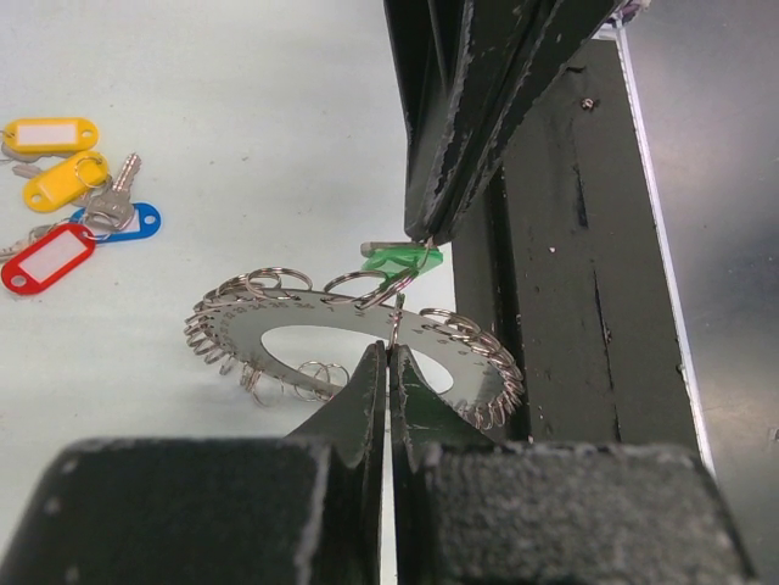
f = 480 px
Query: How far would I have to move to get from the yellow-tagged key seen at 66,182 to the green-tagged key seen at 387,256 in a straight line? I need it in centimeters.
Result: 23.4 centimeters.
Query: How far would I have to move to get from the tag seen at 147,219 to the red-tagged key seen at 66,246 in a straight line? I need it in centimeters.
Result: 4.4 centimeters.
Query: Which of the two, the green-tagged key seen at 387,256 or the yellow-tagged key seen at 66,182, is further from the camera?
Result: The yellow-tagged key.
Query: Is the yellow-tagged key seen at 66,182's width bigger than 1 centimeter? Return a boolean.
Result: True
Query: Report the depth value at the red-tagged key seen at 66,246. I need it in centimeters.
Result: 25.9 centimeters.
